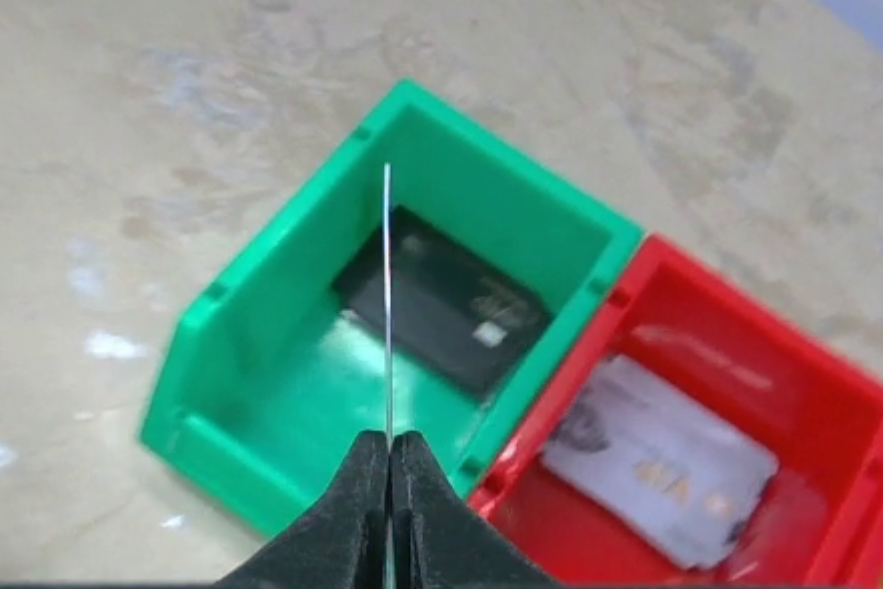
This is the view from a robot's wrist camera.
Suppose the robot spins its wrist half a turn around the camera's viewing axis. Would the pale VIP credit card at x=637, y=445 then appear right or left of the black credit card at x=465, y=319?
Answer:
left
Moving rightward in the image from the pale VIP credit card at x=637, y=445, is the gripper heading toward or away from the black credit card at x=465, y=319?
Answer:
away from
